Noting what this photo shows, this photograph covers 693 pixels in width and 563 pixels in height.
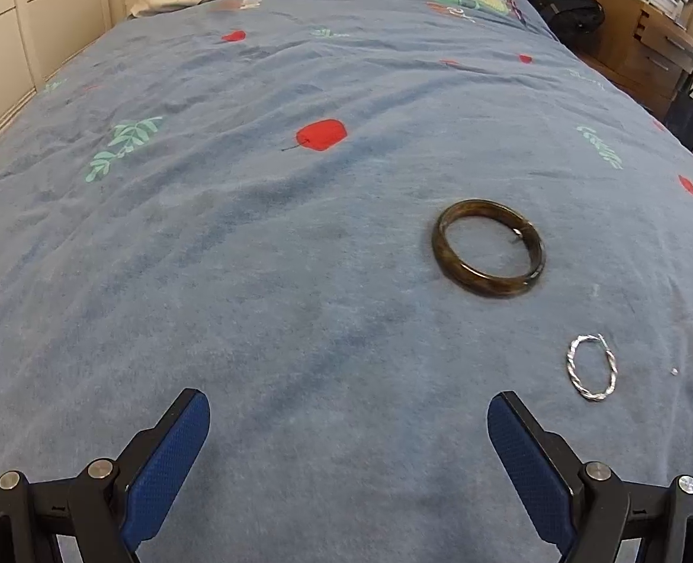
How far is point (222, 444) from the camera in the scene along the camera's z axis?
139 millimetres

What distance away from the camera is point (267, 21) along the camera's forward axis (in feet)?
1.802

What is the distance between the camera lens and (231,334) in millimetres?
170

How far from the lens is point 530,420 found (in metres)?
0.090

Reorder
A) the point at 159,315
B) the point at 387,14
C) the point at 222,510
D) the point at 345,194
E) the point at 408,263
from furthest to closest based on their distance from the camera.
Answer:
1. the point at 387,14
2. the point at 345,194
3. the point at 408,263
4. the point at 159,315
5. the point at 222,510

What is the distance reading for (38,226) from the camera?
0.212 meters

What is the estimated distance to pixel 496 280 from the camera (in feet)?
0.647

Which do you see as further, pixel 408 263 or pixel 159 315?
pixel 408 263

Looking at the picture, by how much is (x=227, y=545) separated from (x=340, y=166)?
242mm

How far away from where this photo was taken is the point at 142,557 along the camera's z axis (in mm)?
104

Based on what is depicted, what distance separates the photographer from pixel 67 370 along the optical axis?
0.149 meters

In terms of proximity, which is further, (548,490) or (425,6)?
(425,6)

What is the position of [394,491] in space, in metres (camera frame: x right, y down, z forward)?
(0.020, 0.088, 0.134)

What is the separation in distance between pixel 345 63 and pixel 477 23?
59.5 centimetres

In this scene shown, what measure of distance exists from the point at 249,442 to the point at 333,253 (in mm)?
112

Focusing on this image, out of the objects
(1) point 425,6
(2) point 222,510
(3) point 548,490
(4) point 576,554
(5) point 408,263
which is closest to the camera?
(4) point 576,554

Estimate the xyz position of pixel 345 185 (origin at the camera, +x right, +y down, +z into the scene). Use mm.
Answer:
(-1, -66, 244)

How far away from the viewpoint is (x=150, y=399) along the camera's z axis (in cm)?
14.6

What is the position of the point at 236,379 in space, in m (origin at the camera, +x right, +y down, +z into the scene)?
(-0.050, 0.045, 0.157)

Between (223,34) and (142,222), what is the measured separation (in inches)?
18.89

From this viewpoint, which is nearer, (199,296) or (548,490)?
(548,490)

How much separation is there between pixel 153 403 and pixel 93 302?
78 millimetres

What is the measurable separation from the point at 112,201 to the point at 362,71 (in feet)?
1.011
